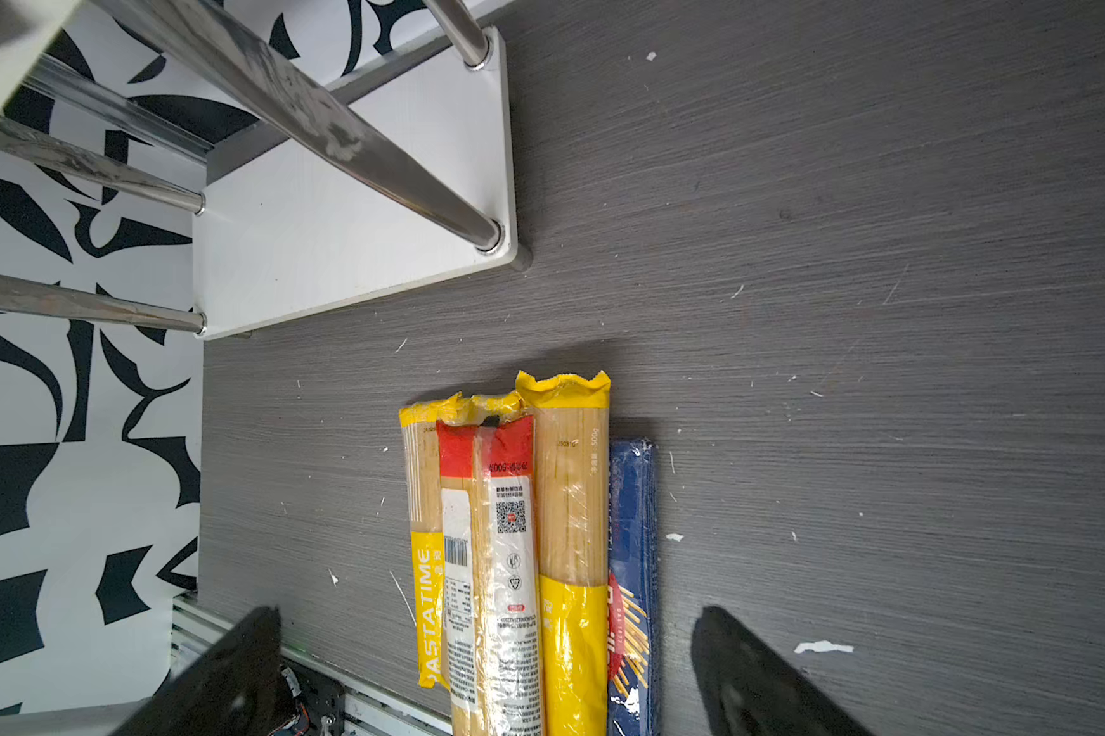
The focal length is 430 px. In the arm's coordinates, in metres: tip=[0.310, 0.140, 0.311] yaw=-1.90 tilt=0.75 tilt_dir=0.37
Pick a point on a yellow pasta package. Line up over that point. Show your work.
Yellow pasta package: pixel (570, 402)
Spot straight below the gripper: (689, 477)
Gap right in the picture: about -0.080 m
Gap up in the picture: about 0.057 m
Picture right, in the arm's axes = (cos(yaw), sin(yaw)) = (cos(-1.90), sin(-1.90)) = (-0.323, -0.946)
Picture up, in the arm's axes = (-sin(yaw), cos(yaw)) = (0.946, -0.323)
Move = gap right * picture right + gap up * picture up = -0.080 * (-0.323, -0.946) + 0.057 * (0.946, -0.323) = (0.080, 0.057) m
Goal = tip + move = (0.310, 0.140) + (0.080, 0.057) = (0.390, 0.197) m
Length of the move = sqrt(0.080^2 + 0.057^2) = 0.098 m
Already lined up (within 0.02 m)? 0.098 >= 0.02, so no
